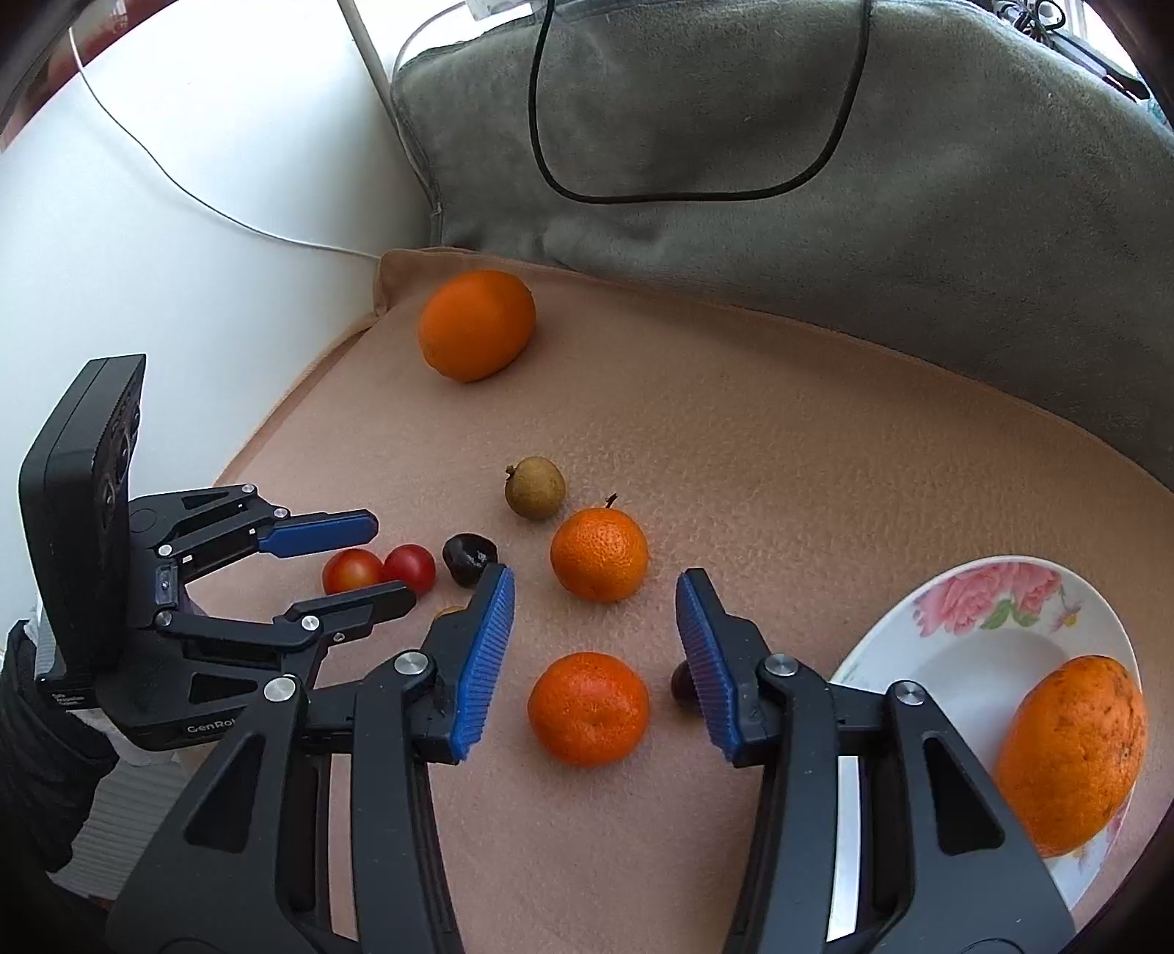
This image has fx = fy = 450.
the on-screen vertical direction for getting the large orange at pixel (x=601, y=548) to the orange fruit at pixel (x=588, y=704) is down
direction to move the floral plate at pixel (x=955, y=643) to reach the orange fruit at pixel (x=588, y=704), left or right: left
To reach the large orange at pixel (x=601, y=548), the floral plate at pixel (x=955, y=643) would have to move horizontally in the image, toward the left.
